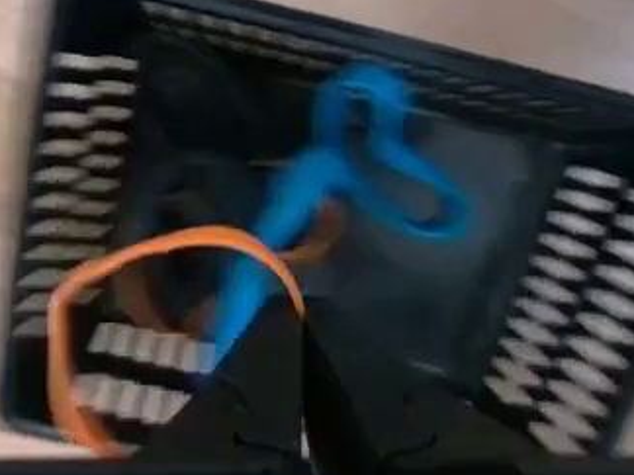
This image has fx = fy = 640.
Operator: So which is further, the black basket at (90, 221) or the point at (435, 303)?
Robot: the point at (435, 303)
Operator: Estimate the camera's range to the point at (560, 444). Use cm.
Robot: 18.1 centimetres
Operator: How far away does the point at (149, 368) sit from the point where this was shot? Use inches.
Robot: 7.1 inches
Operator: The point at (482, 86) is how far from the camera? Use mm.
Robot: 145 millimetres
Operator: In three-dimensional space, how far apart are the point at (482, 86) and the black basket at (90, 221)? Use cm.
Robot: 10.8 centimetres
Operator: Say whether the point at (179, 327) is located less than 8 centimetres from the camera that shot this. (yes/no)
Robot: no
